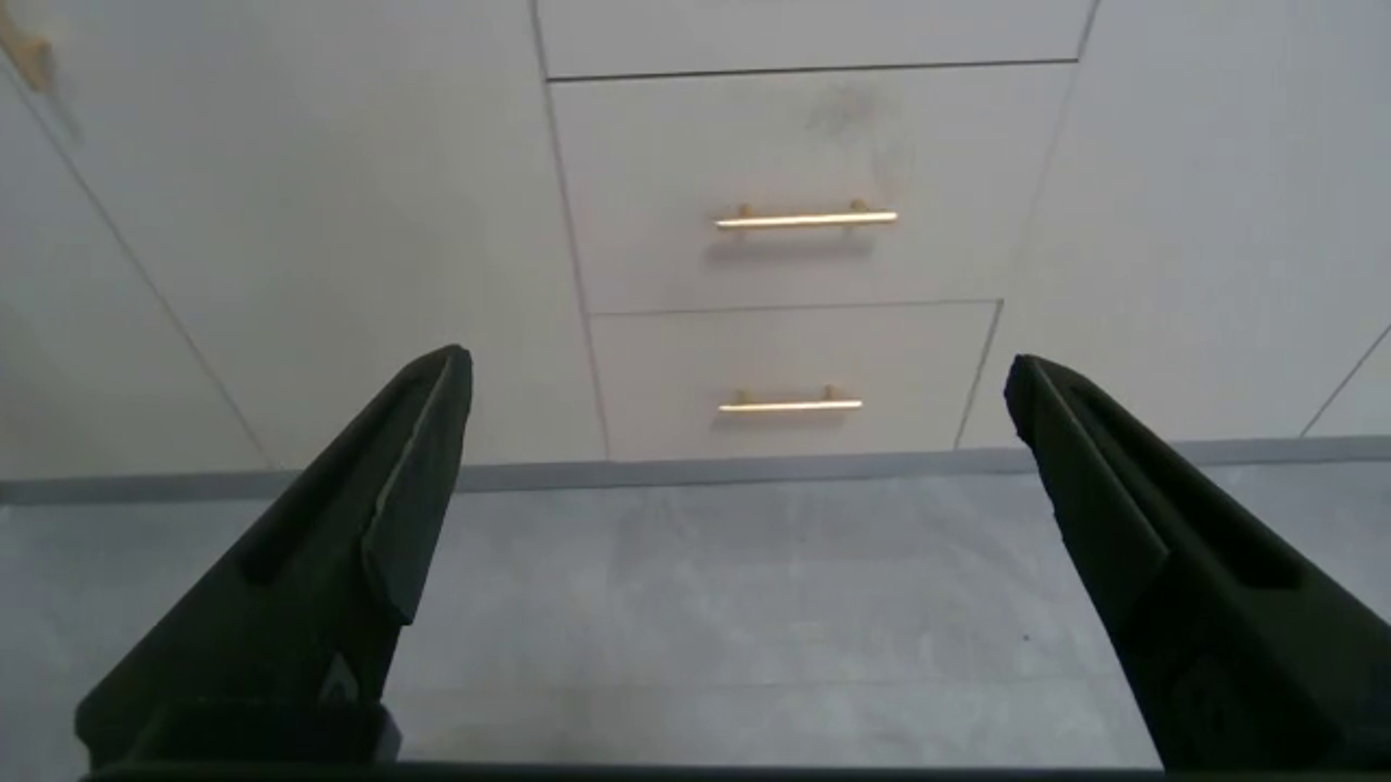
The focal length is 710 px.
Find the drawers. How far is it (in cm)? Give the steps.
Location: (805, 161)
Edges: (570, 198), (1034, 181)
Size in the image = sqrt((1034 - 570)**2 + (198 - 181)**2) = 464 px
True size ~ 38.6 cm
Distance from the camera = focal length * true size / size in the image = 710 * 38.6 / 464 = 59.1 cm
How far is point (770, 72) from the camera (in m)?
0.521
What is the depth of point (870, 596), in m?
0.774
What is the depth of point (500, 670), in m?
0.737
